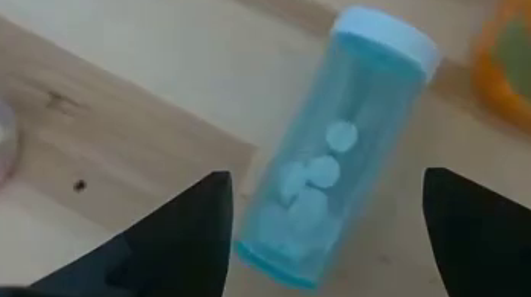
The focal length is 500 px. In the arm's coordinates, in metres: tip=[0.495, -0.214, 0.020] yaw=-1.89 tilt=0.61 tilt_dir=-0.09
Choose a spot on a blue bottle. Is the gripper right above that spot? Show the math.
Blue bottle: at (324, 172)
Spot straight below the gripper: (326, 193)
Offset right in the picture: about -0.001 m
Offset up in the picture: about 0.005 m
Picture right, in the arm's axes = (cos(yaw), sin(yaw)) = (cos(-1.89), sin(-1.89)) = (-0.314, -0.949)
Picture up, in the arm's axes = (-sin(yaw), cos(yaw)) = (0.949, -0.314)
Move = offset right * picture right + offset up * picture up = -0.001 * (-0.314, -0.949) + 0.005 * (0.949, -0.314) = (0.005, -0.001) m
Target = tip + move = (0.495, -0.214) + (0.005, -0.001) = (0.500, -0.215) m
Length of the move = sqrt(0.005^2 + (-0.001)^2) = 0.005 m
Lined up (within 0.02 m)? 0.005 < 0.02, so yes
